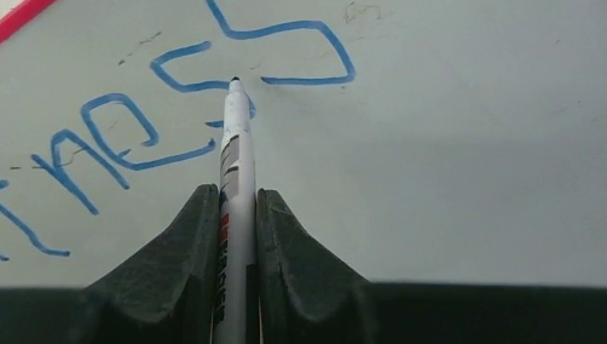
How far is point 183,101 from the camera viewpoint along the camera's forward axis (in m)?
0.198

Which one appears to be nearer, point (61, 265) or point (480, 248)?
point (61, 265)

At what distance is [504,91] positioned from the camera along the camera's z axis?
218mm

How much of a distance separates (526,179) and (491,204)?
18 millimetres

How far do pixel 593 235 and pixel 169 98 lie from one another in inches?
8.35

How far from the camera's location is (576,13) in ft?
0.667

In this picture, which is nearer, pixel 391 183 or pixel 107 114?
pixel 107 114

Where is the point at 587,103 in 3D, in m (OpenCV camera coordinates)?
(0.116, -0.029, 0.227)

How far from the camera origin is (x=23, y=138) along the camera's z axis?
19.6 cm

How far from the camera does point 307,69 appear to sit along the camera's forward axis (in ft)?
0.654

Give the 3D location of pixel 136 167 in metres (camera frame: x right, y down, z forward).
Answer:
(-0.069, -0.002, 0.211)

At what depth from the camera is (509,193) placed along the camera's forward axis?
24.8 centimetres

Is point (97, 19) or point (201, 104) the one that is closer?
point (97, 19)

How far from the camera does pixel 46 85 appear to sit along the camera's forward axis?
0.186 m

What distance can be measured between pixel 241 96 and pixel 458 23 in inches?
3.44

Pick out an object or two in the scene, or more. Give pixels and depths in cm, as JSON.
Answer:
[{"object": "white marker", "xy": [235, 160], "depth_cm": 14.5}]

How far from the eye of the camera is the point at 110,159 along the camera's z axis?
0.207m

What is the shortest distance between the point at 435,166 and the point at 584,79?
0.067 metres
